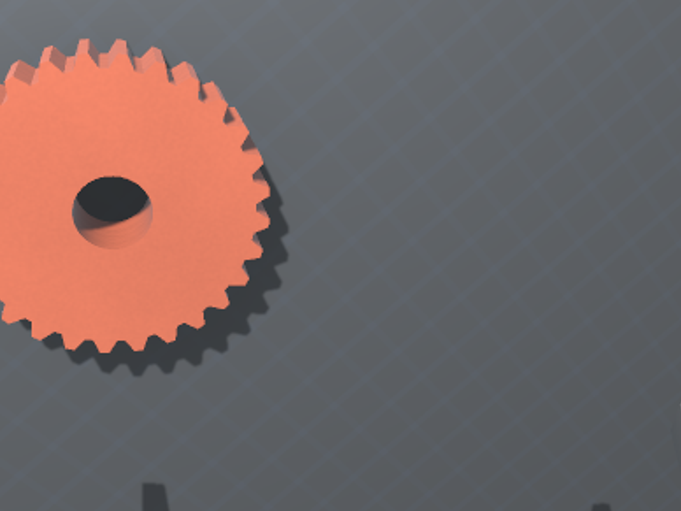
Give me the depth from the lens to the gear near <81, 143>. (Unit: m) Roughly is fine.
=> 0.15
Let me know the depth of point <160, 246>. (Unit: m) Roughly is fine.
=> 0.16
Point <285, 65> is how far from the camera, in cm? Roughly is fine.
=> 17
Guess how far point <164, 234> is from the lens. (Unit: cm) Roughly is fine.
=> 16
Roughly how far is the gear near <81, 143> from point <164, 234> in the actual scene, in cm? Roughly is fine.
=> 2
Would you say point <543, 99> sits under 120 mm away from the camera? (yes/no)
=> No
